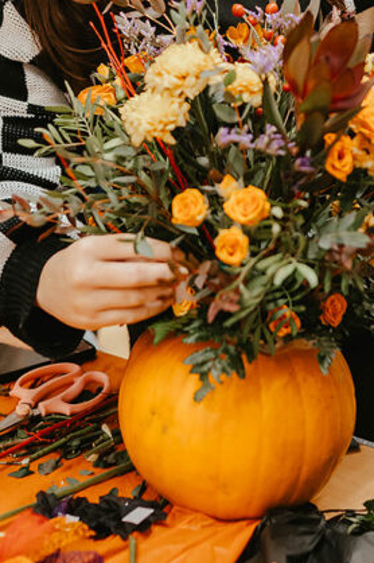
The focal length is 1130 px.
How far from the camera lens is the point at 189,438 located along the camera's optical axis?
95 centimetres

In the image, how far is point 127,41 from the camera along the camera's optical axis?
96 cm

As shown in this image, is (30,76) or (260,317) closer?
(260,317)

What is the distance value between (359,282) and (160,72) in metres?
0.22

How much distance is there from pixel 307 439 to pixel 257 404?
2.2 inches

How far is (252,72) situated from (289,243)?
13 cm

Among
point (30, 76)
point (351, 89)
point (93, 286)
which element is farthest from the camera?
point (30, 76)

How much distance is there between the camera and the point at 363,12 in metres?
1.25

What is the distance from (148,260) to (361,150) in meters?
0.20

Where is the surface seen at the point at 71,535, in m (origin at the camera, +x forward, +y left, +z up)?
(0.97, 0.09, -0.21)

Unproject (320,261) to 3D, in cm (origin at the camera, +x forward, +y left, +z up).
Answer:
(86, -10, 1)

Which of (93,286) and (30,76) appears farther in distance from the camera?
(30,76)

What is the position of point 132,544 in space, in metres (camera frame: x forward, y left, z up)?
(0.95, 0.04, -0.21)

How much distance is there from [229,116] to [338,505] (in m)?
0.40

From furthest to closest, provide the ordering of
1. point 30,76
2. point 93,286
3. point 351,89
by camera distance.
point 30,76 → point 93,286 → point 351,89

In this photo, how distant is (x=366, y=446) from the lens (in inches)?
45.2

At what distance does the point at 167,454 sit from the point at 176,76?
320 mm

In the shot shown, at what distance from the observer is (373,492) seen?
3.51 feet

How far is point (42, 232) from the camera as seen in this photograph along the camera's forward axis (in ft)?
3.67

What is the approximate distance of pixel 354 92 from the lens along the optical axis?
78 centimetres

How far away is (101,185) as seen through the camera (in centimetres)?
89

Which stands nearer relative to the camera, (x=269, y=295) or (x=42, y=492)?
(x=269, y=295)

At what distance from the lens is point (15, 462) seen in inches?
43.4
